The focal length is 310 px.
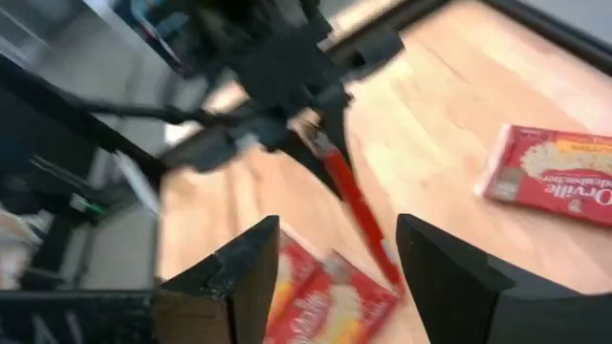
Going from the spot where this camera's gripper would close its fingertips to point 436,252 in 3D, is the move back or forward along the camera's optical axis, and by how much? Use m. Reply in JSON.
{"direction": "back", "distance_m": 0.031}

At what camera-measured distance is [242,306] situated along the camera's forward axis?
0.07 m

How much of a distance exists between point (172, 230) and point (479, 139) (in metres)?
0.54

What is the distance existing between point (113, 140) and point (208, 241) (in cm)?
28.4

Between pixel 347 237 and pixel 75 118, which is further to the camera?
pixel 75 118

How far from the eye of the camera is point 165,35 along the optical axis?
232.2 centimetres

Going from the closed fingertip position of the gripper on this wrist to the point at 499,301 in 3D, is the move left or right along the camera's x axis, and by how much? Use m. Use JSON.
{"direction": "right", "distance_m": 0.025}

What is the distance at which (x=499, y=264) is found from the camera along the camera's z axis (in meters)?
0.07

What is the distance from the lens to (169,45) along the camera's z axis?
238.9 cm

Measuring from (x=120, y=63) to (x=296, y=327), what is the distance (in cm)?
425.3

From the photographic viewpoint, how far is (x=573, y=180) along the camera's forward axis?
0.31m

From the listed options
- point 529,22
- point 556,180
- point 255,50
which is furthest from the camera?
point 529,22

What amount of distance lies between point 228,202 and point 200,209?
0.215 ft

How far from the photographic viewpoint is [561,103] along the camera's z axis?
0.37 meters

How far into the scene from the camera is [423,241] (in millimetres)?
85

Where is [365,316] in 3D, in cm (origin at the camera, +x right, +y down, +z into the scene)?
(6.4, 15.6, 33.6)

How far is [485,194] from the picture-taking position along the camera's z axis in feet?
1.16

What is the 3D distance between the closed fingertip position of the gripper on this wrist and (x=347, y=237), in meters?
0.31

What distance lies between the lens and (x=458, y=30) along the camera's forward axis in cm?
51.6

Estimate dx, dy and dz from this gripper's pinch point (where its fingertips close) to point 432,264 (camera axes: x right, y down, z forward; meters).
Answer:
(0.022, 0.005, -0.029)

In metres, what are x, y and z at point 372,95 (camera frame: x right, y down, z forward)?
(0.112, -0.137, 0.531)

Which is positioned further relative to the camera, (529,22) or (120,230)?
(120,230)

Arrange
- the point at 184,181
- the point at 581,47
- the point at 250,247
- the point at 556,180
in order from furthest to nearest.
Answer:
the point at 184,181 > the point at 581,47 > the point at 556,180 > the point at 250,247

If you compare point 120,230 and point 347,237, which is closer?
point 347,237

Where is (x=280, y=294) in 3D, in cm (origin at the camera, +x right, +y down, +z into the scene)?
(-3.5, 15.5, 39.8)

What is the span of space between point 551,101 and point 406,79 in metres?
0.20

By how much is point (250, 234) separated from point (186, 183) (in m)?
0.61
